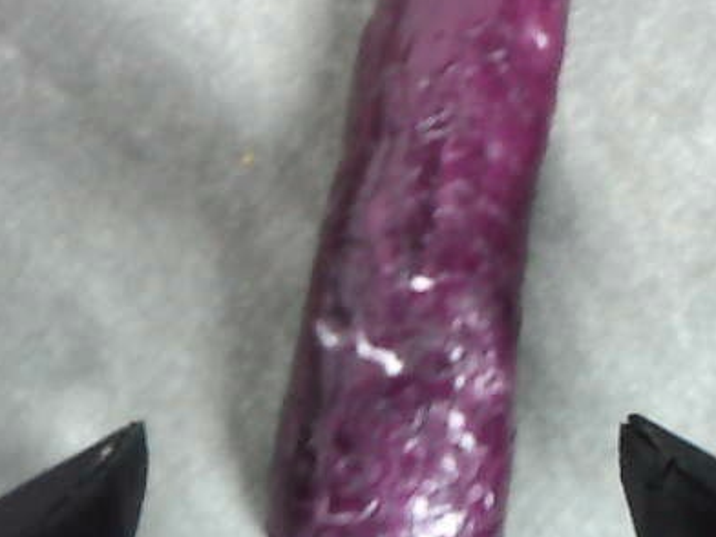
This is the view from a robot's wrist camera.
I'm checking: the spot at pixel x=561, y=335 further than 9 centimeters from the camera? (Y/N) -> Y
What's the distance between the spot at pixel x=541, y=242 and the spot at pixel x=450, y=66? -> Approximately 4.7 centimeters.
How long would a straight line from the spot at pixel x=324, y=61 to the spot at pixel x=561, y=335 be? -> Estimated: 7.1 centimeters.
